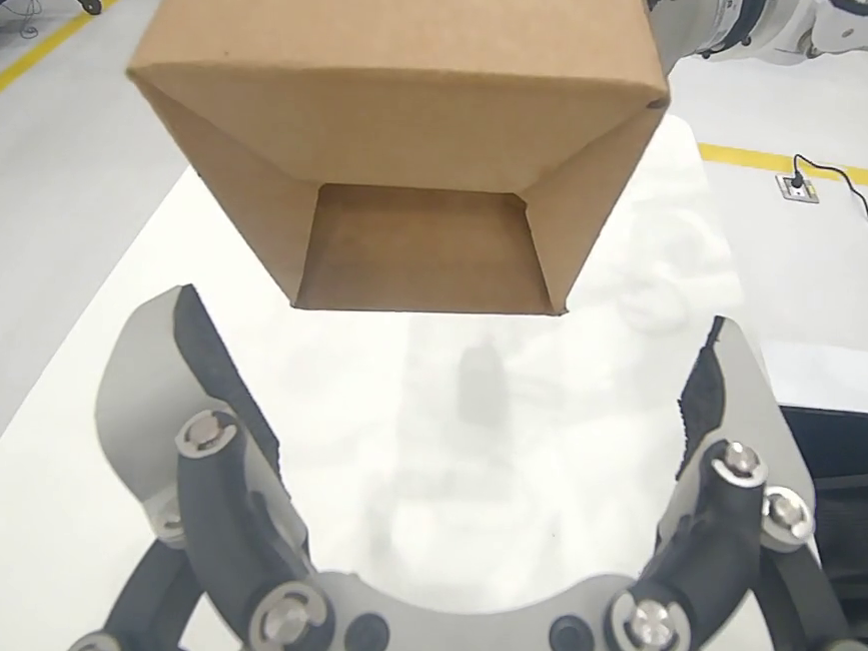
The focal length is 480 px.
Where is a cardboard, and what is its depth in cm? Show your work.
Pixel: (402, 59)
Opposite edges: (130, 67), (665, 87)
Apparent size = sqrt((665 - 130)^2 + (87 - 67)^2) = 535 px
Actual size: about 7.6 cm
Distance from the camera = focal length * actual size / apparent size = 480 * 7.6 / 535 = 6.8 cm
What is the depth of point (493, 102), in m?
0.07
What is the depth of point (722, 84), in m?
1.95
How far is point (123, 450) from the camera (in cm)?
7.4
